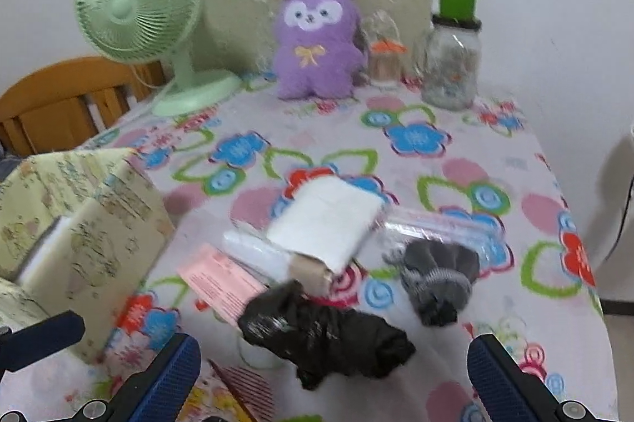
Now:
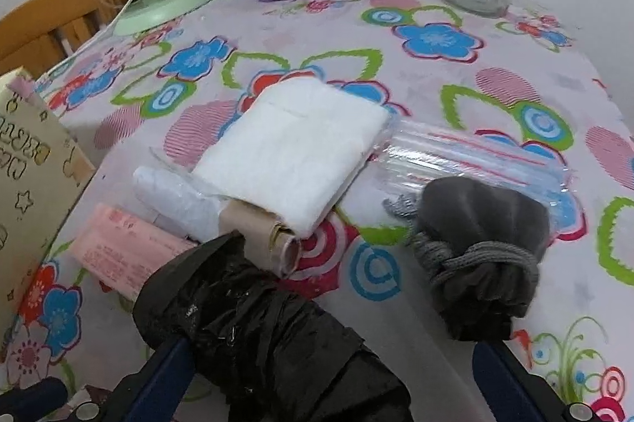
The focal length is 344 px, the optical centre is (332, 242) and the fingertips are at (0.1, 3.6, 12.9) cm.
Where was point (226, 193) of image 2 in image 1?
[291, 250]
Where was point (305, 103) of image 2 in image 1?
[333, 195]
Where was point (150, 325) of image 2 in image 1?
[252, 328]
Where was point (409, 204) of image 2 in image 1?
[397, 255]
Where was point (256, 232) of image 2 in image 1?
[312, 272]
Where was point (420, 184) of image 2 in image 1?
[403, 243]
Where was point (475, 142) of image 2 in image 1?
[436, 217]
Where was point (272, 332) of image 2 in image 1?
[337, 320]
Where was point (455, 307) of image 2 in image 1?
[425, 307]
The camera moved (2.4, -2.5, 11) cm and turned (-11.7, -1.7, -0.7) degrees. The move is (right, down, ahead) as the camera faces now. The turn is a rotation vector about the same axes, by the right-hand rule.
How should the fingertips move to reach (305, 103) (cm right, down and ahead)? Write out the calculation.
In image 1: (333, 195)
Lens distortion: small
Corrected for the turn = (333, 195) rotated by (11.7, 1.7, 0.7) degrees = (345, 120)
Parallax in x = 345 - 305 = 40 px
Pixels from centre = 345 - 332 = 13 px
Depth = (focal length * move right - pixels from centre * move ahead) / parallax = (344 * 2.4 - 13 * 11) / 40 = (825.6 - 143) / 40 = 682.6 / 40 = 17.1 cm
Right of the camera ~ -1.5 cm
Down from the camera ~ -7.4 cm
Offset = (right, down, depth) - fingertips = (-1.5, -7.4, 17.1) - (0.1, 3.6, 12.9) = (-1.6, -11.0, 4.2) cm
If I closed now, would that point be between the fingertips? no
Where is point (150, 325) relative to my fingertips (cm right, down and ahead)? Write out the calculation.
In image 1: (252, 328)
Lens distortion: too large to triangulate
Depth ~ 11.0 cm
Right of the camera ~ -6.6 cm
Down from the camera ~ 3.0 cm
Offset = (right, down, depth) - fingertips = (-6.6, 3.0, 11.0) - (0.1, 3.6, 12.9) = (-6.7, -0.6, -1.9) cm
If I closed now, would that point be between the fingertips? no
